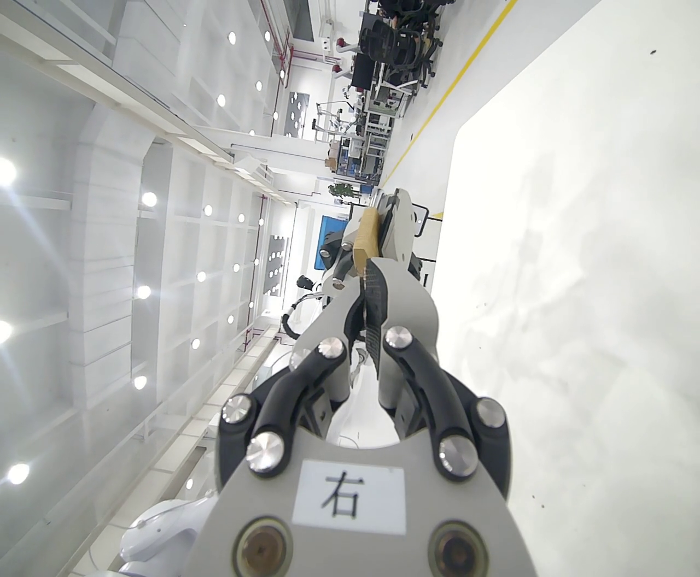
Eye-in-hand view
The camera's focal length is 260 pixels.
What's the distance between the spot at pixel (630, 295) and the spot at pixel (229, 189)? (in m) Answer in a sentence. The segment joining the spot at pixel (630, 295) and the spot at pixel (229, 189) has a length of 7.26 m.
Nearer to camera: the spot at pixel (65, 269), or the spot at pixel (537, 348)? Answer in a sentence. Of the spot at pixel (65, 269) and the spot at pixel (537, 348), the shallower in depth is the spot at pixel (537, 348).
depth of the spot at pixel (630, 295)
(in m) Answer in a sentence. Measured from the camera, the spot at pixel (630, 295) is 0.20 m away.
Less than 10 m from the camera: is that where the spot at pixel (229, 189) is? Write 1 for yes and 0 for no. 1
